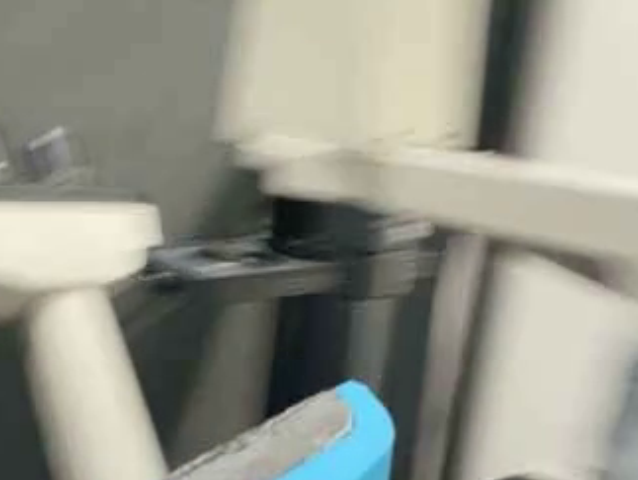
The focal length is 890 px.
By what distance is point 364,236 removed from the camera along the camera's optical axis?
32.1 centimetres

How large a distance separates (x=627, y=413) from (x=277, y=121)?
0.16 metres

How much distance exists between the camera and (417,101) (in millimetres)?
308

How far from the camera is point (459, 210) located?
0.28 metres

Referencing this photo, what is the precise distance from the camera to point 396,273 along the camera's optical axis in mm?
329

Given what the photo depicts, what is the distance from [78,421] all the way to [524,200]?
26.9 centimetres

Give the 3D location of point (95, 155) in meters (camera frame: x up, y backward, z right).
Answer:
(0.073, -0.757, -0.191)

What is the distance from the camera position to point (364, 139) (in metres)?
0.30

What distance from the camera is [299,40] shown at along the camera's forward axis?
12.33 inches

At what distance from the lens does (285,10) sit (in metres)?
0.32

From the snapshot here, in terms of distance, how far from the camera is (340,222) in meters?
0.32

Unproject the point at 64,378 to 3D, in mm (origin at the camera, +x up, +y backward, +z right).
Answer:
(-71, -445, -131)

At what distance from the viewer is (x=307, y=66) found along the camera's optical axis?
1.026ft

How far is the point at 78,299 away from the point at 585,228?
0.974ft

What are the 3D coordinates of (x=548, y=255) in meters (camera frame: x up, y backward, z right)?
(-0.005, -0.266, 0.066)

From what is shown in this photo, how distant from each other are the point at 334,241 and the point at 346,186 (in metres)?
0.02
